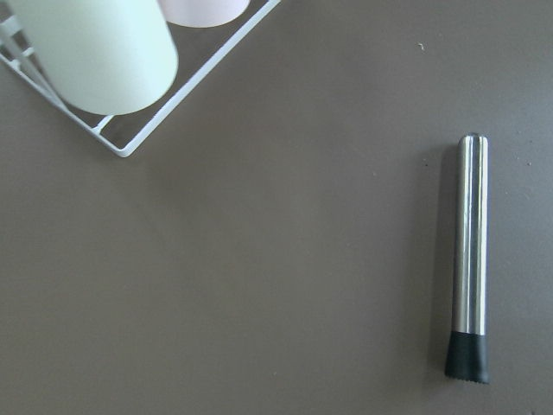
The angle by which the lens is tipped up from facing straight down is 16°.
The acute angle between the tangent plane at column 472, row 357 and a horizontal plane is 18°.
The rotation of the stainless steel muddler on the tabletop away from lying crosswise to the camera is 81°.
